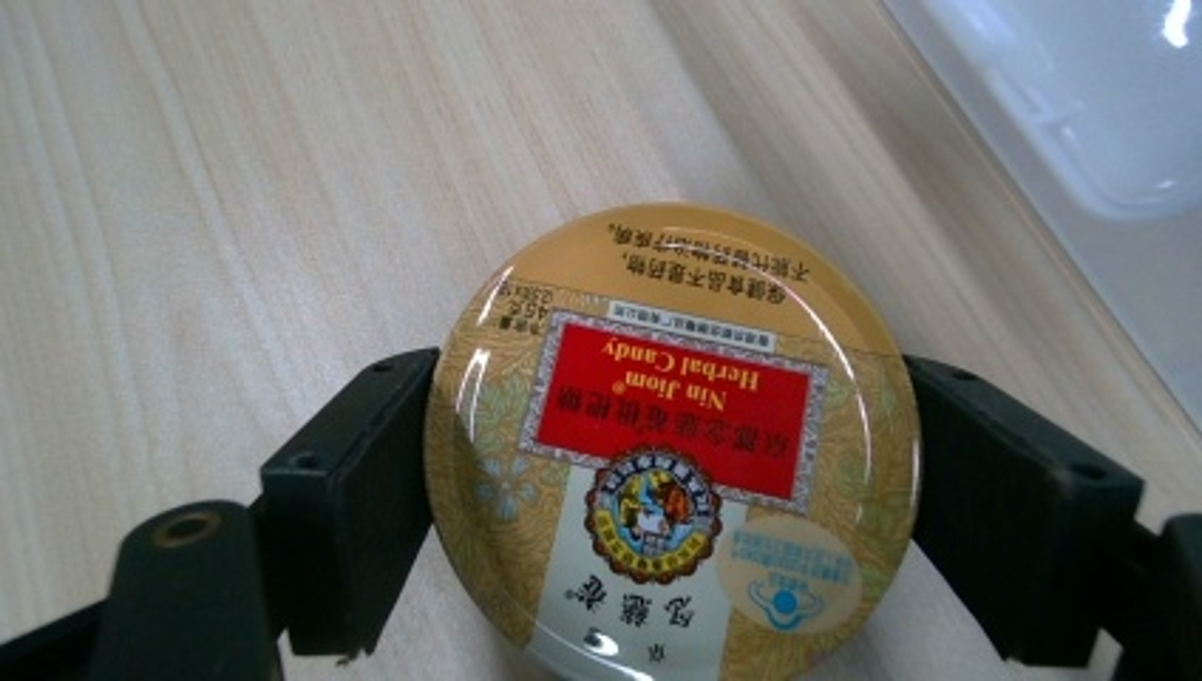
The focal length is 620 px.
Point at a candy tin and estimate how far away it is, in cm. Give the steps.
Pixel: (673, 418)
Endpoints: (426, 442), (917, 442)
Apparent span = 917 − 426 = 491 px
True span ≈ 6.3 cm
Distance = focal length × true span / apparent span = 620 × 6.3 / 491 = 8.0 cm
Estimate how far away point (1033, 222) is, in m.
0.125
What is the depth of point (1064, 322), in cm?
12.0
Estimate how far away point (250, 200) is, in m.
0.132
